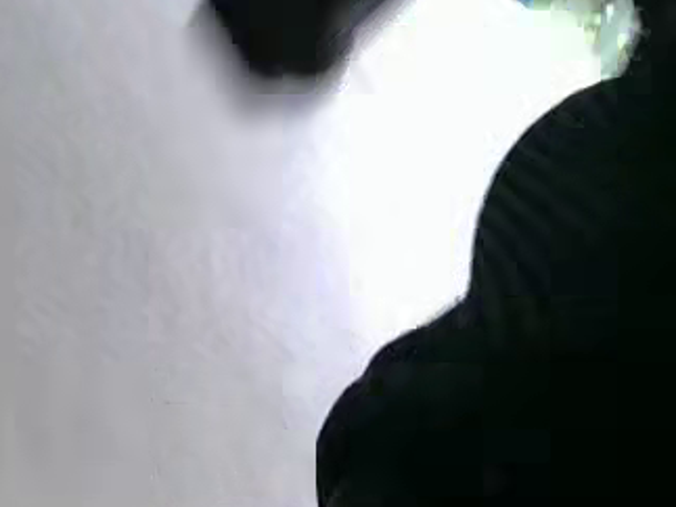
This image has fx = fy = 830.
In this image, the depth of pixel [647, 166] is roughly 79 mm.
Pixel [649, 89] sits 82 mm from the camera.
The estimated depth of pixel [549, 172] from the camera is 87 mm.
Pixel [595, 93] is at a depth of 88 mm.
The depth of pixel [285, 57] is 104 mm.
